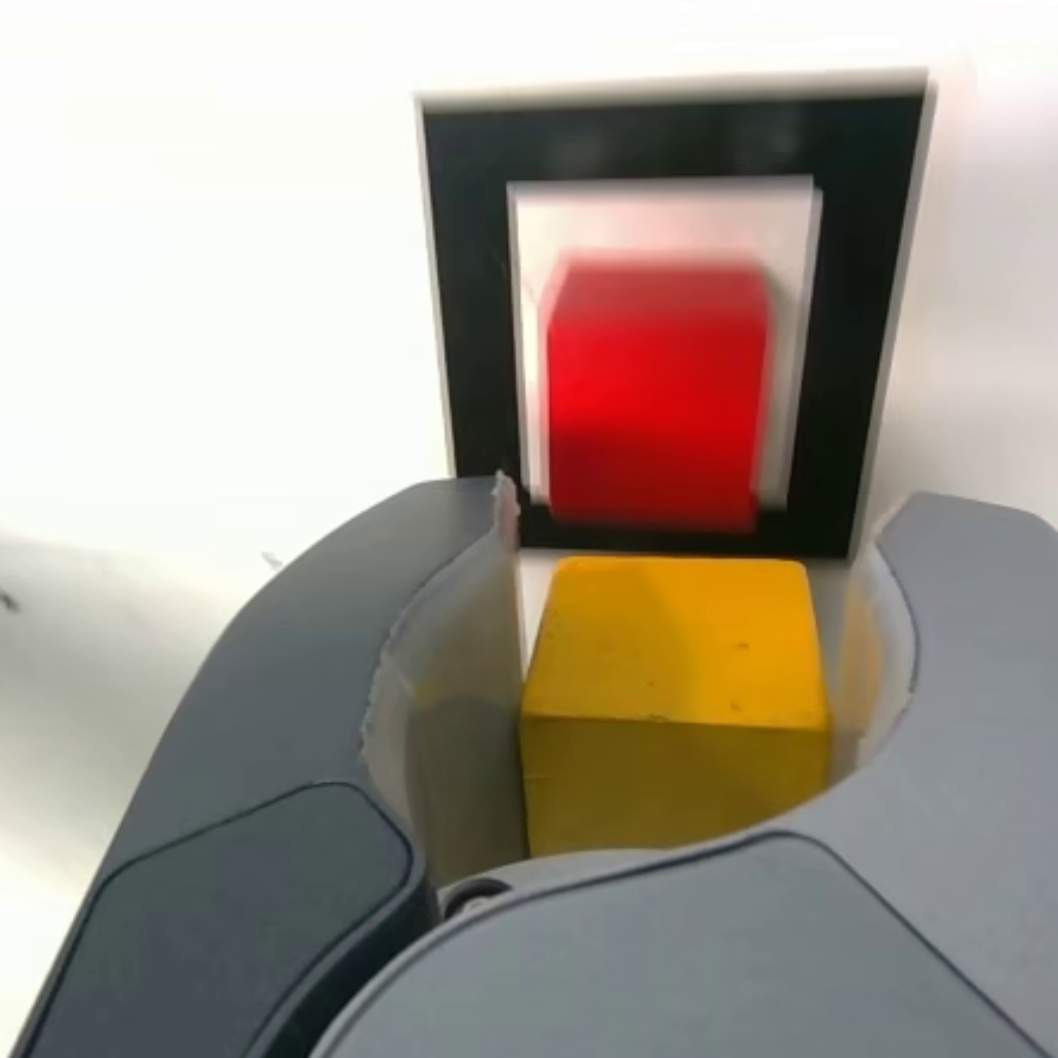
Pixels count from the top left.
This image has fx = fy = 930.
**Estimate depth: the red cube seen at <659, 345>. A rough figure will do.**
Approximately 6 inches.

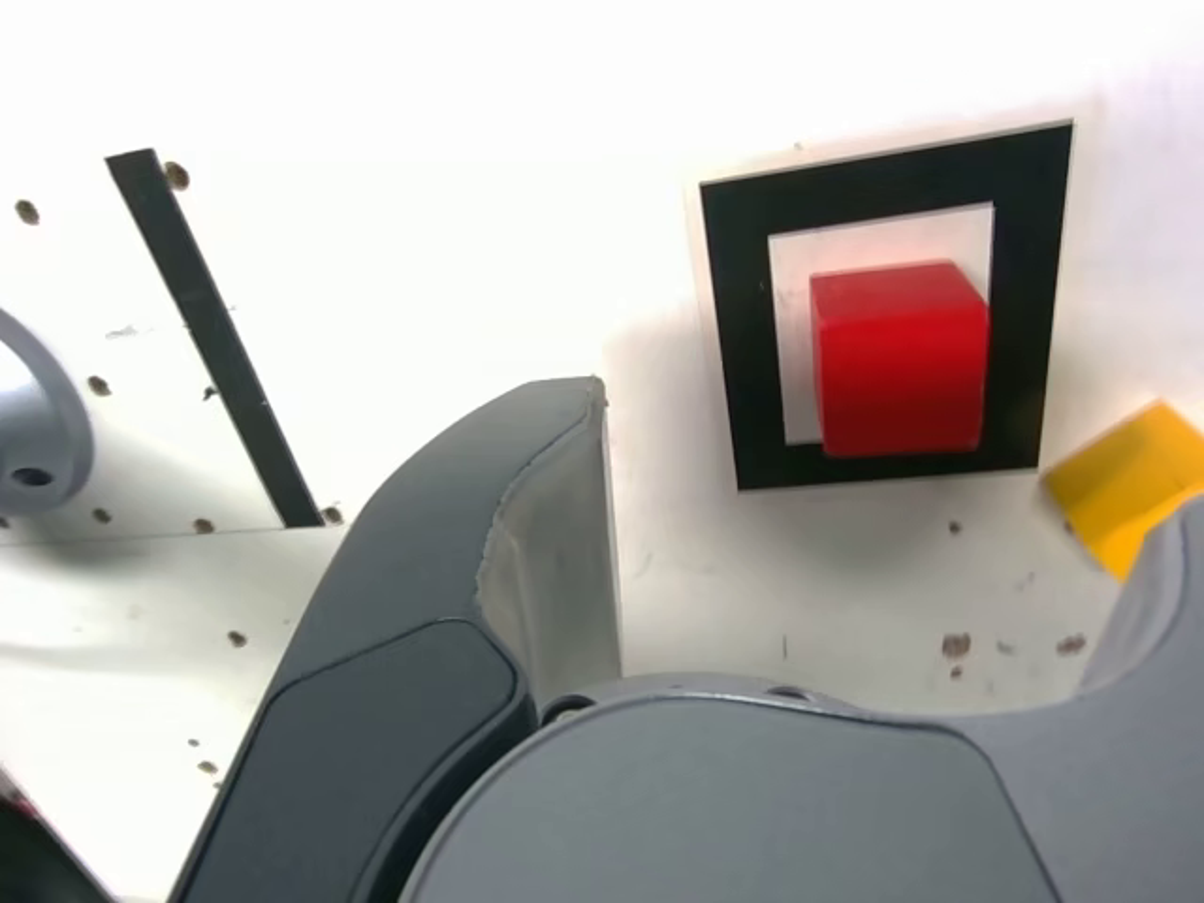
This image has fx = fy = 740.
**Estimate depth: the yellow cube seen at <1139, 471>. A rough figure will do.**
Approximately 8 inches.

